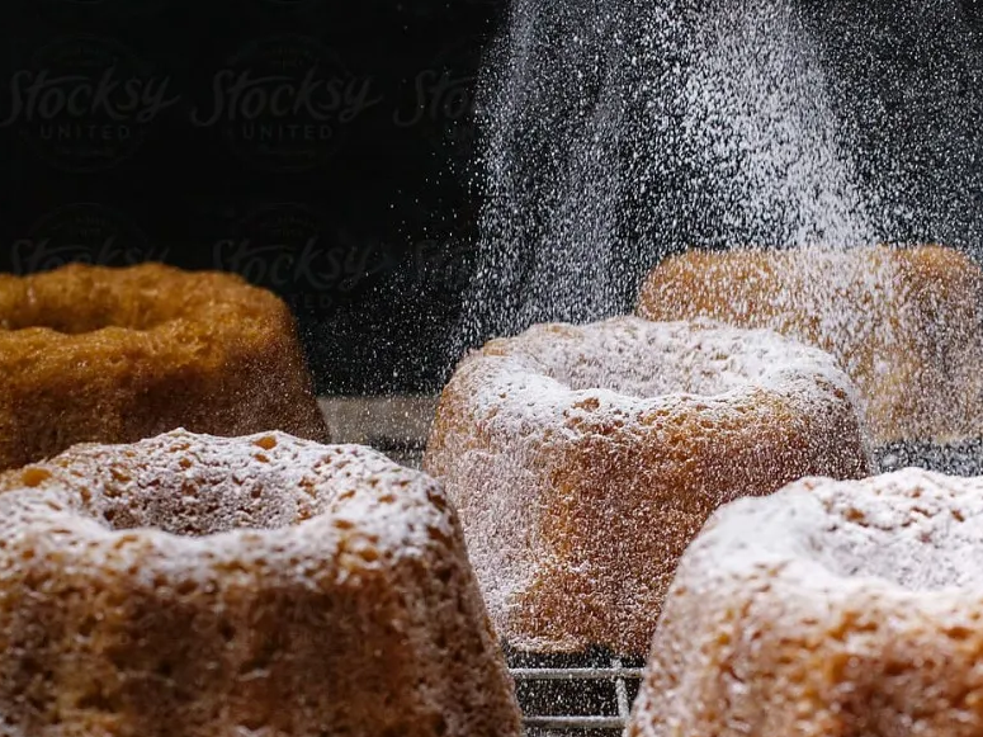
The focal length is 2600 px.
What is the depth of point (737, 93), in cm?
68.9
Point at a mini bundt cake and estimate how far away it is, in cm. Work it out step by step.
Location: (620, 459)
Opposite edges: (468, 534), (830, 363)
Span in pixels = √((830 − 468)² + (534 − 363)²) = 400 px
Physical span ≈ 8.4 cm
Depth = focal length × physical span / span in pixels = 2600 × 8.4 / 400 = 54.6 cm
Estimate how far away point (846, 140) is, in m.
0.716
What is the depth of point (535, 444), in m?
0.545
